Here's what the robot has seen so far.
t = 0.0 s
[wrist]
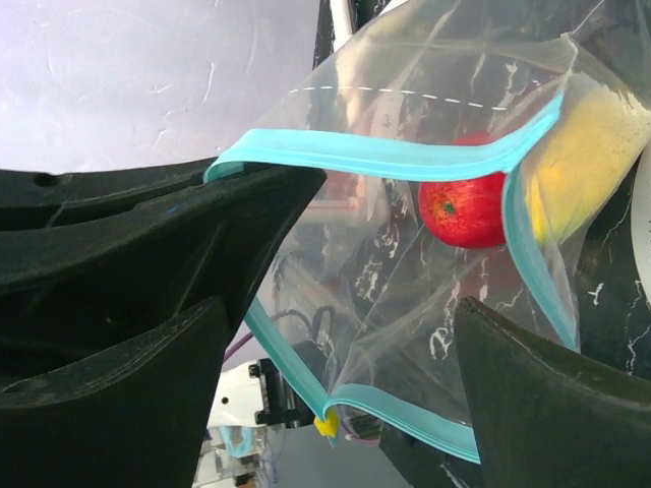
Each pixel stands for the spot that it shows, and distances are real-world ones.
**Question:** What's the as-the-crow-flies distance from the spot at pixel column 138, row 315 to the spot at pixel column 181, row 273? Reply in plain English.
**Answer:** Around 2.0cm, point to point.

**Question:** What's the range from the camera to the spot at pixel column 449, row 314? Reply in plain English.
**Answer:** Roughly 41.5cm from the viewpoint.

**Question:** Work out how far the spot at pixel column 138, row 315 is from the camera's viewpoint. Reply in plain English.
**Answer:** It's roughly 14.6cm from the lens.

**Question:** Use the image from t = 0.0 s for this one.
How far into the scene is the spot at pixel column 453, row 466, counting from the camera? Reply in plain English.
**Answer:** The spot at pixel column 453, row 466 sits about 41.4cm away.

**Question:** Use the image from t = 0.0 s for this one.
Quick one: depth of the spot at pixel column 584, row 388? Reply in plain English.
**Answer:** Its depth is about 7.1cm.

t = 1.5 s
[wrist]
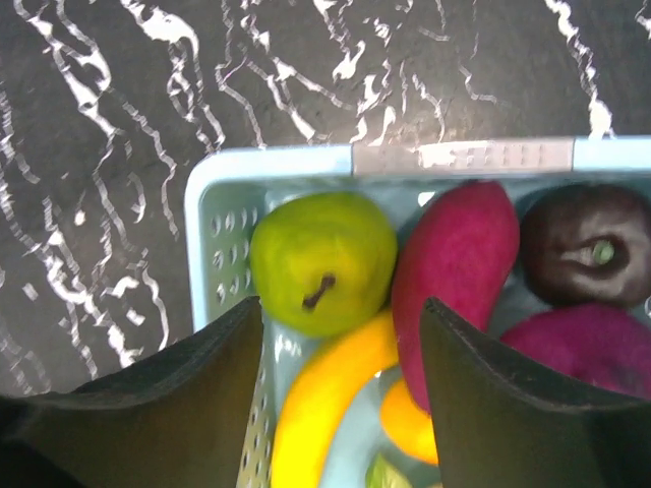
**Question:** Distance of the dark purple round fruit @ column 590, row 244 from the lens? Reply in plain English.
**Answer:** Somewhere near 17.8cm.

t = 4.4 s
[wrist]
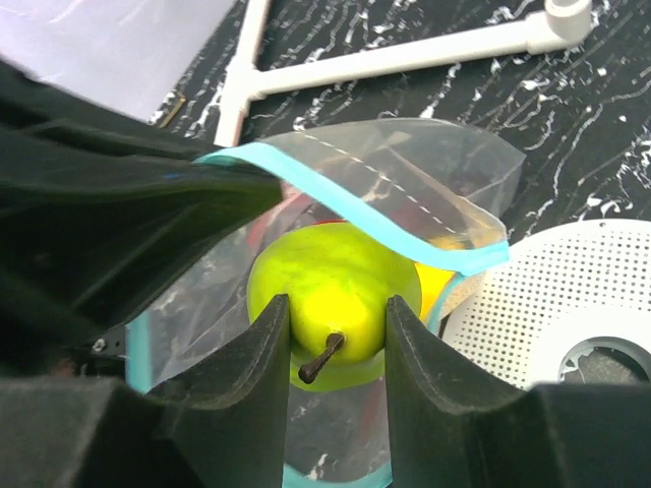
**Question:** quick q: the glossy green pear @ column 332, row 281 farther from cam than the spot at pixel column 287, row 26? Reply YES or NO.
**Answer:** NO

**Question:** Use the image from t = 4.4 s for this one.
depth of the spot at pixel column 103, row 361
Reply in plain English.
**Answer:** Somewhere near 46.6cm.

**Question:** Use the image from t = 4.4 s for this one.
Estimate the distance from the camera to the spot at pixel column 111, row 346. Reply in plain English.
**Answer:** Somewhere near 49.5cm.

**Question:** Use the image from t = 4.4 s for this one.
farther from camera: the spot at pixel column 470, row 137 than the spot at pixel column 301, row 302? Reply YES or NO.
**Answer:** YES

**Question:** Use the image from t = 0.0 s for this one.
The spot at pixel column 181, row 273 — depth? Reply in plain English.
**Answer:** Estimated at 14.4cm.

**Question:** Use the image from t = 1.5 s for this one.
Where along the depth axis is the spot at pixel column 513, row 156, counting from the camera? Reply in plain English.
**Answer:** The depth is 15.5cm.

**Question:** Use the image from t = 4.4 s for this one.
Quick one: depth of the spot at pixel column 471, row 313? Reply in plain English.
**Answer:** Looks like 28.6cm.

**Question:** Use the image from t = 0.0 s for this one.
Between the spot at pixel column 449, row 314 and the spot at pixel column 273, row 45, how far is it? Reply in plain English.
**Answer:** Approximately 48.3cm.

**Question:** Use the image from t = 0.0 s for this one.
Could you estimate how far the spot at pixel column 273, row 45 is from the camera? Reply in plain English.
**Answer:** The spot at pixel column 273, row 45 sits about 66.4cm away.

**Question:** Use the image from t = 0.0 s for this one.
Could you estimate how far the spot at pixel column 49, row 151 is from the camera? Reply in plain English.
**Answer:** Depth: 59.3cm.

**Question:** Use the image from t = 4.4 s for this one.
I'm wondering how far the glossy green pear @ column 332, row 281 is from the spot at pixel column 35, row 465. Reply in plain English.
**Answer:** I'd say 11.3cm.

